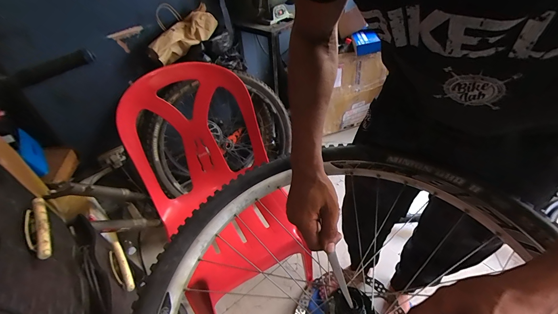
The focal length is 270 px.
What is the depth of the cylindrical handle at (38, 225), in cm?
44.4
